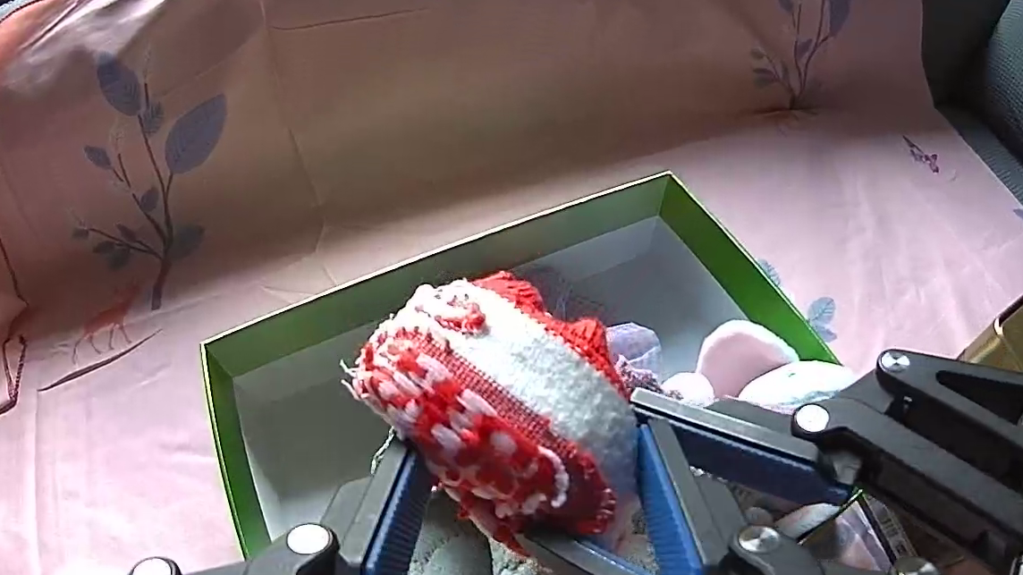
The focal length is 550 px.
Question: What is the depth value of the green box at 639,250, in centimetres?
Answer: 35

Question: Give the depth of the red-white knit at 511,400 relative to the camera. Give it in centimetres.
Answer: 10

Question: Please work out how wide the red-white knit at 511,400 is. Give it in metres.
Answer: 0.06

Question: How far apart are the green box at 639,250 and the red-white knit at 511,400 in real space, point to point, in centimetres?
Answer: 26

